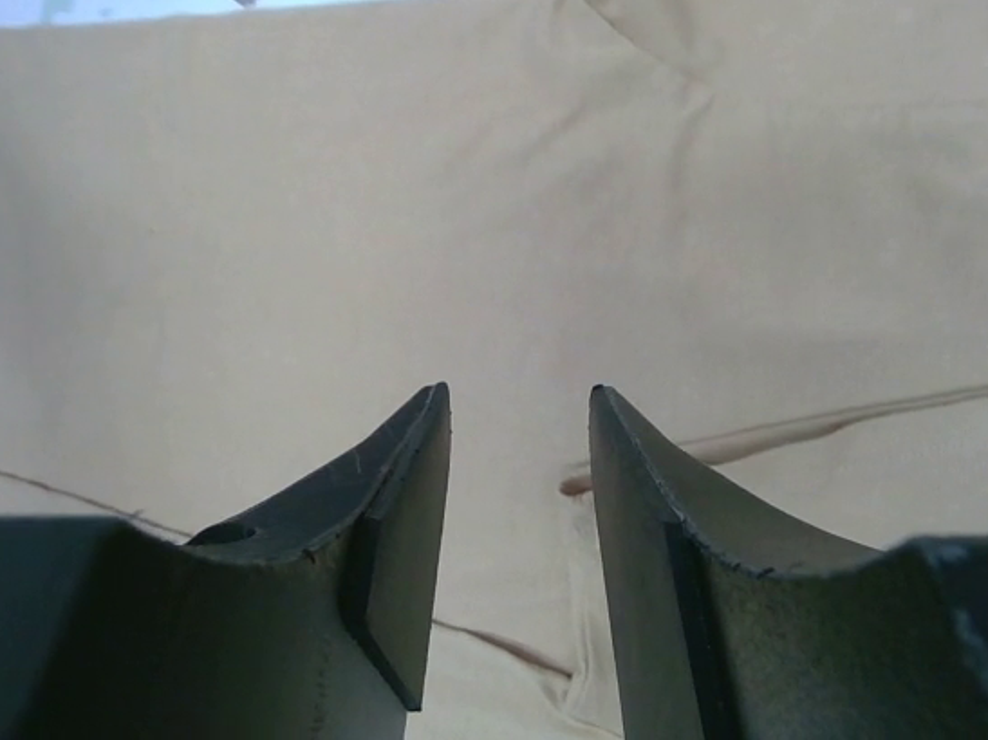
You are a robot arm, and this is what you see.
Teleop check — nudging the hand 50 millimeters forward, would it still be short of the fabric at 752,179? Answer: Yes.
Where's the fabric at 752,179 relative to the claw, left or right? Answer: Right.
